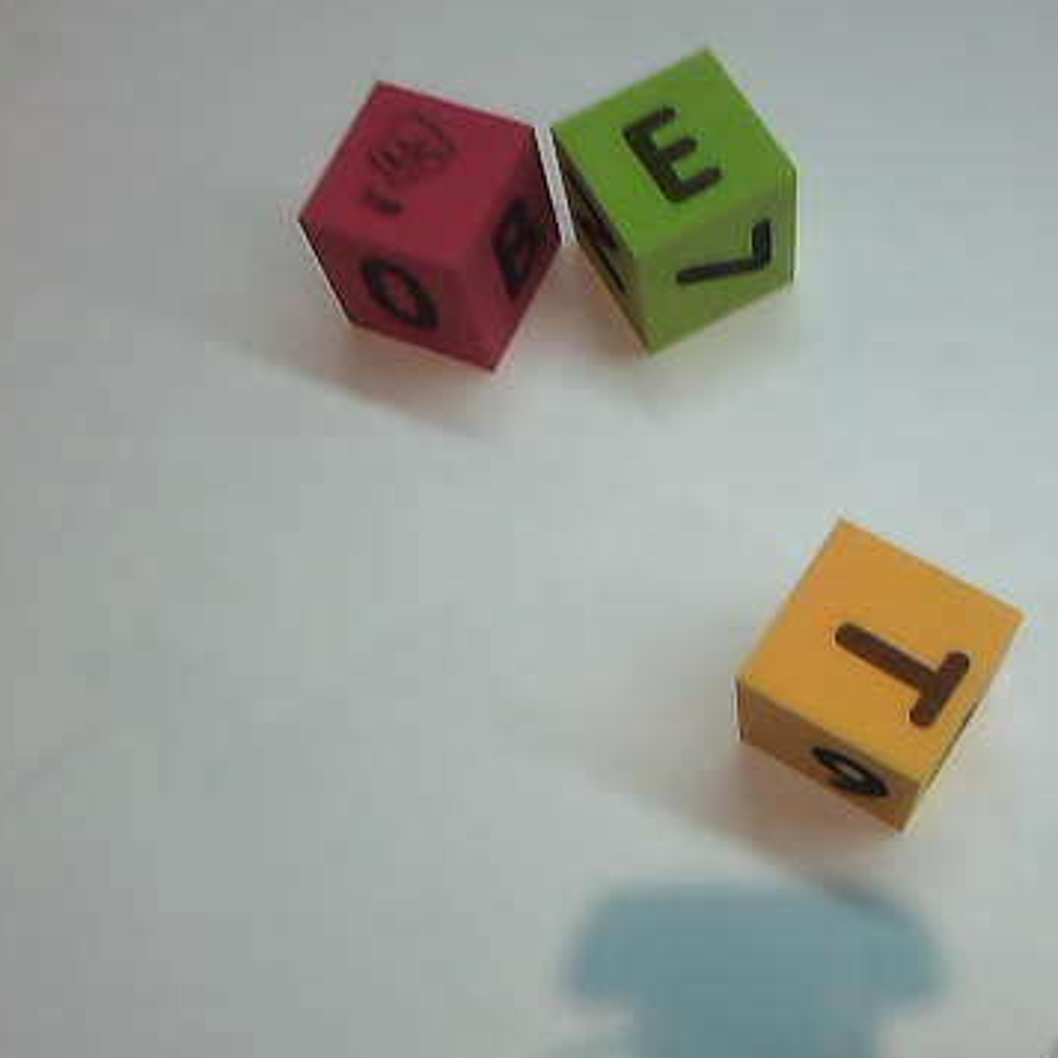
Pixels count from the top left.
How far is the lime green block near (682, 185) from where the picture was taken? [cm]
The camera is 37.0cm from the lime green block near (682, 185).
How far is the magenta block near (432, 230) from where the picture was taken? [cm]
The camera is 37.1cm from the magenta block near (432, 230).
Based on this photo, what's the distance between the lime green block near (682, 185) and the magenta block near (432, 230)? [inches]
I'd say 2.7in.
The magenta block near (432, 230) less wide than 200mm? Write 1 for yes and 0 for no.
1
